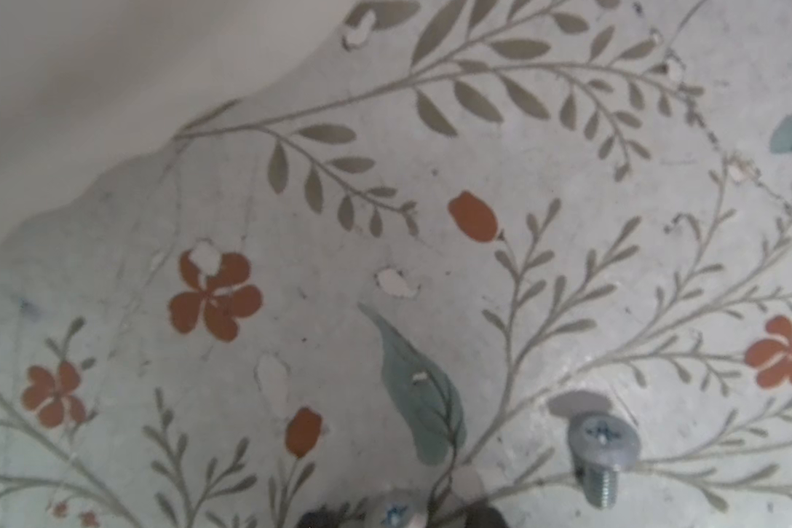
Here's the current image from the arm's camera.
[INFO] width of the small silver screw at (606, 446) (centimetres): 1.2
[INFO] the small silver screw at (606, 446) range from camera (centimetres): 9.1
